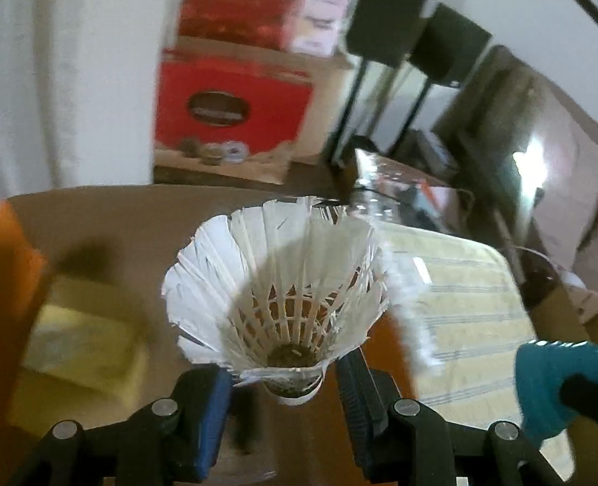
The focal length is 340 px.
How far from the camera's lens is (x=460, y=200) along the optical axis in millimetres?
898

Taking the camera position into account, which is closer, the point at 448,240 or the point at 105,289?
the point at 105,289

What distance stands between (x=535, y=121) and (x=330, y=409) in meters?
1.030

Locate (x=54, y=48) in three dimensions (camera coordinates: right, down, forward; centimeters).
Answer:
(-20.5, -17.0, 19.7)

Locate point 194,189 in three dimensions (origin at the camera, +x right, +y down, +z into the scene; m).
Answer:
(-0.081, -0.043, 0.255)

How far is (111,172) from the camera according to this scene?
40.0cm

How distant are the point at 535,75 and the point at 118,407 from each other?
1.253 metres

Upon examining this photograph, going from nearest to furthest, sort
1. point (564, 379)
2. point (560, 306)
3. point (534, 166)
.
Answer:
point (564, 379) < point (560, 306) < point (534, 166)

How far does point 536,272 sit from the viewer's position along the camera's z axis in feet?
1.901

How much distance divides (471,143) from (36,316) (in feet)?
3.780

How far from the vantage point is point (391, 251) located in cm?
41.1

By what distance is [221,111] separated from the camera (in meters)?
0.583

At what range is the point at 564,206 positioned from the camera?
35.92 inches

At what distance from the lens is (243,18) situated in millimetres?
524

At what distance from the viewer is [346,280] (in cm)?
11.0

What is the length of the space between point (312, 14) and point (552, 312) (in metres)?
0.709

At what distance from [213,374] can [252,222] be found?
52 millimetres

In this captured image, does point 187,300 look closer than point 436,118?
Yes

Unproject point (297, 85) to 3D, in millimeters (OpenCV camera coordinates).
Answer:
(0, -282, 564)

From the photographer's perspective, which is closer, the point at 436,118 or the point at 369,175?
the point at 369,175

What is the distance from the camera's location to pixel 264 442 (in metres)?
0.223

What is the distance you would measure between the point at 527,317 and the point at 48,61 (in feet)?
2.184

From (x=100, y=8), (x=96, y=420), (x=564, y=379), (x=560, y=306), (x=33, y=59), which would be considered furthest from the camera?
(x=560, y=306)
